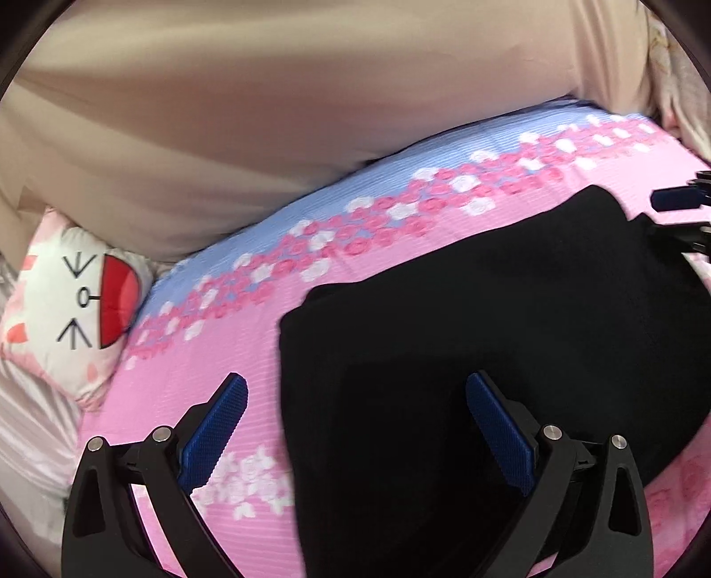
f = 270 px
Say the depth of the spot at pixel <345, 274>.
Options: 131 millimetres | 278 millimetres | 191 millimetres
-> 278 millimetres
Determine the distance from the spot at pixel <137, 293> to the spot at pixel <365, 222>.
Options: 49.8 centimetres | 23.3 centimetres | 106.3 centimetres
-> 49.8 centimetres
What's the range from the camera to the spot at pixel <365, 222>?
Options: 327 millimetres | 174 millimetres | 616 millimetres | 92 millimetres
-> 327 millimetres
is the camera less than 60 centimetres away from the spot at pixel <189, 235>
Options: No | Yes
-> Yes
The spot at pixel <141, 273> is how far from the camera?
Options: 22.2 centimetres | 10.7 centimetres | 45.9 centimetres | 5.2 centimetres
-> 45.9 centimetres
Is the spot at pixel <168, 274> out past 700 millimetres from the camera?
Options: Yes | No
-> No
